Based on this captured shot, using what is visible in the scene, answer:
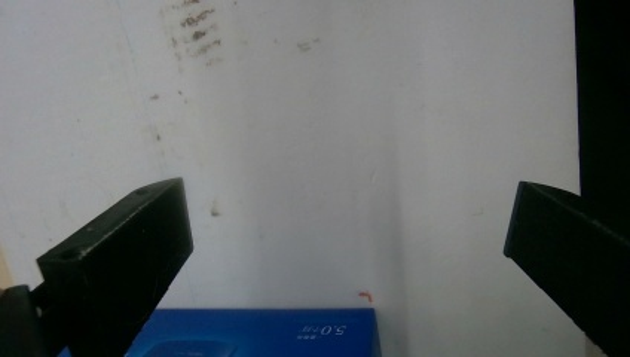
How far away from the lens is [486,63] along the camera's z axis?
0.202 meters

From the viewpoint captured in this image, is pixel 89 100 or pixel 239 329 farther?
pixel 89 100

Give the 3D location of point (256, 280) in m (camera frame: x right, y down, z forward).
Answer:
(-0.049, 0.084, 0.266)

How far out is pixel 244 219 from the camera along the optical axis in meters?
0.258

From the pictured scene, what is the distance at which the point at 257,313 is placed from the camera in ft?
0.871

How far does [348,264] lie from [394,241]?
0.039 meters

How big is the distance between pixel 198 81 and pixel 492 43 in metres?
0.205

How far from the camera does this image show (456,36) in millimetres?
203

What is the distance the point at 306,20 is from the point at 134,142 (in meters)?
0.171

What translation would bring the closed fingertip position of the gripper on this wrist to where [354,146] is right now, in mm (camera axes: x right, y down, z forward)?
(18, -30, 116)

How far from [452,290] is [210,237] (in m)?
0.193

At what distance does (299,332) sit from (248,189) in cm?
11.1

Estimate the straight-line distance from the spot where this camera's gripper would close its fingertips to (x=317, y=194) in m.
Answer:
0.129

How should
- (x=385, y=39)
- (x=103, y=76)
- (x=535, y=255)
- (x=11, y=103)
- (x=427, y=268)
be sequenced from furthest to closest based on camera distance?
(x=11, y=103), (x=103, y=76), (x=427, y=268), (x=385, y=39), (x=535, y=255)

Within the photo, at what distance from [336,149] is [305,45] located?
0.075 m

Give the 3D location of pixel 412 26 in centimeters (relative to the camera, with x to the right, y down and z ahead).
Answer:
(6.3, -9.9, 20.7)

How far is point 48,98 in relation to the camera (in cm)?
27.7

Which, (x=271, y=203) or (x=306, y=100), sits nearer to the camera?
(x=306, y=100)

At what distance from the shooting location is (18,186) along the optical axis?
30.2cm

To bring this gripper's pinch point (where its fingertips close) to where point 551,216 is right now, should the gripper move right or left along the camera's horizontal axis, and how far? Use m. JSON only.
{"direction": "right", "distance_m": 0.045}

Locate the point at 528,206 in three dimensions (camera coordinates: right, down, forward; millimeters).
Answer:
(53, 7, 80)

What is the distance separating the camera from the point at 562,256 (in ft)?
0.238

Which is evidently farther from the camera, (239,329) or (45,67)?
(45,67)

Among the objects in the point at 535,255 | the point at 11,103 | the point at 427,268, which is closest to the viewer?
the point at 535,255

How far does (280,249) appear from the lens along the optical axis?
25.7 cm

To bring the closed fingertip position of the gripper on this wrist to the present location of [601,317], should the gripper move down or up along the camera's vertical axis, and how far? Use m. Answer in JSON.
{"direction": "down", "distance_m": 0.021}

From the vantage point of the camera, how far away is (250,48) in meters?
0.232
